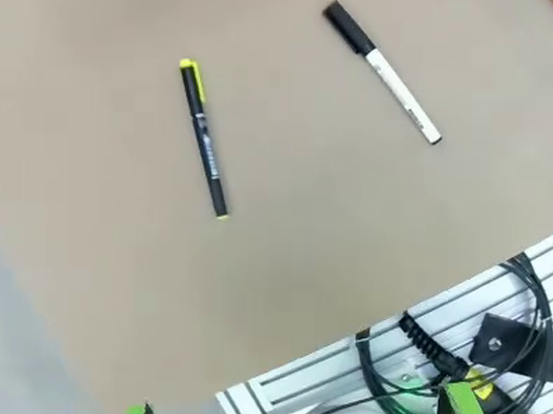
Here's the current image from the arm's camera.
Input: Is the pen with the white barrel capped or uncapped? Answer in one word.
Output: Capped
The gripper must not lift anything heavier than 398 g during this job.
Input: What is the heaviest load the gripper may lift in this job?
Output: 398 g
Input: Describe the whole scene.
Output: Two pens lie apart on a plain tan surface, one black with yellow parts and the other white and black. At the lower right is a pale grooved metal frame with black cables running over it.
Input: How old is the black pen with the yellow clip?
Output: The photo can't show how old that pen is.
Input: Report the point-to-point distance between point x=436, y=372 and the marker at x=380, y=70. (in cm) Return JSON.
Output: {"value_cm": 35.8}
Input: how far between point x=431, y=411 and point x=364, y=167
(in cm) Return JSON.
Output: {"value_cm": 33.5}
